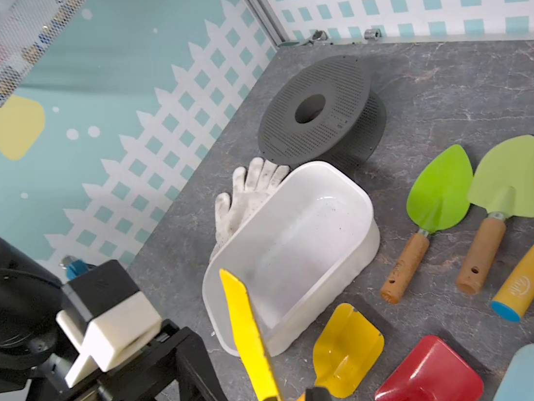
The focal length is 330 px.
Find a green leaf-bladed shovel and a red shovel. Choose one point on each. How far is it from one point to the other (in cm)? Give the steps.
Green leaf-bladed shovel: pixel (437, 202), depth ≈ 39.6 cm
Red shovel: pixel (433, 387), depth ≈ 31.4 cm
Difference in the image plane ≈ 17.7 cm
Depth difference = 39.6 - 31.4 = 8.2 cm
Distance = sqrt(difference in the image plane^2 + depth difference^2) = sqrt(17.7^2 + 8.2^2) = 19.5 cm
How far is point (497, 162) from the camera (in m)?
0.376
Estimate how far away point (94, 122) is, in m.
0.654
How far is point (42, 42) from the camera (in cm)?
46.2
